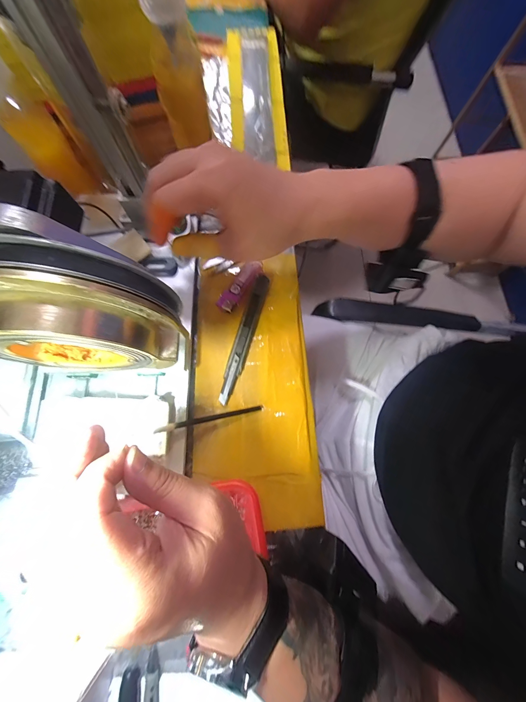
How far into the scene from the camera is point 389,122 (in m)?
1.376

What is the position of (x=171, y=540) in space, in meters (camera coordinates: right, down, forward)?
(-0.047, 0.099, 0.139)

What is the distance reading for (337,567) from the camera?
231 millimetres

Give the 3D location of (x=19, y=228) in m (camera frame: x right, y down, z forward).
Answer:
(-0.105, -0.053, 0.115)

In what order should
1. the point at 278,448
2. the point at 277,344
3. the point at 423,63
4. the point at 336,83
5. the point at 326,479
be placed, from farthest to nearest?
the point at 423,63 > the point at 336,83 > the point at 326,479 > the point at 277,344 > the point at 278,448

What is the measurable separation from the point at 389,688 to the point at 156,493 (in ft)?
0.755

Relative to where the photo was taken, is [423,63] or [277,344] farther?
[423,63]

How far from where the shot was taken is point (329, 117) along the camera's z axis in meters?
0.750

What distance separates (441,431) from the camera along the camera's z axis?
32.7 cm

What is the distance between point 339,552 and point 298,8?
0.848 meters

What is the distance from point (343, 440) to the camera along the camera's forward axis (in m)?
0.420

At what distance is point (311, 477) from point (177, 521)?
16.5 cm

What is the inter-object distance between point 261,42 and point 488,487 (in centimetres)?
70.6

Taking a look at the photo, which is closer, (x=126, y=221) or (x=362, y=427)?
(x=126, y=221)

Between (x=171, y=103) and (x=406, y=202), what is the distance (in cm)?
28.7

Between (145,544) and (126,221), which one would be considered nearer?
(145,544)

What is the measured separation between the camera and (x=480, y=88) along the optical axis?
1021 mm

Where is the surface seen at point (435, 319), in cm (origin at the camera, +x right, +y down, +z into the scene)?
(32.4, -5.8, 50.1)

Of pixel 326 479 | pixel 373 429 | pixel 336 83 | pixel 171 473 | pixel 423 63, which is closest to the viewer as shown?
pixel 171 473

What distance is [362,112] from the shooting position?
718mm

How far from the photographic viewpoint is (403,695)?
19.6cm

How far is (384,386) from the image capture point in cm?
40.7

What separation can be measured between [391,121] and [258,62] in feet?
4.485
